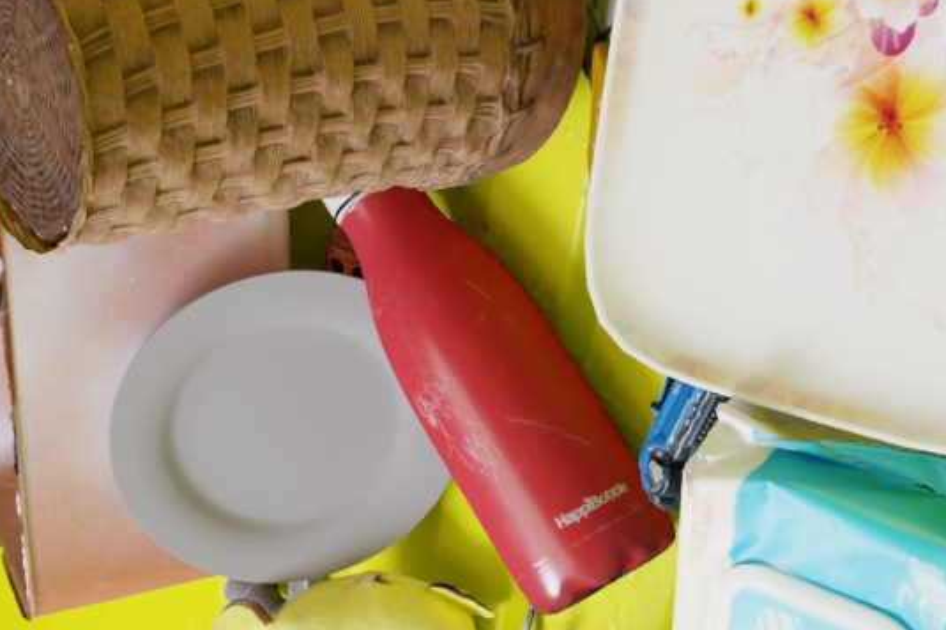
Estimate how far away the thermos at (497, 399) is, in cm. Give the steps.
Edge pixels: (378, 191), (613, 583)
Real span across the line of sight ≈ 20.6 cm
Span in pixels = √((613 - 378)² + (583 - 191)²) = 457 px
Focal length ≈ 1620 px
Distance from the camera = focal length × real span / span in pixels = 1620 × 20.6 / 457 = 73.0 cm
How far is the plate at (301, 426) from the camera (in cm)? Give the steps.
Edge pixels: (122, 499), (396, 378)
Real span across the line of sight ≈ 14.9 cm
Span in pixels = √((396 - 122)² + (499 - 378)²) = 300 px
Distance from the camera = focal length × real span / span in pixels = 1620 × 14.9 / 300 = 80.5 cm
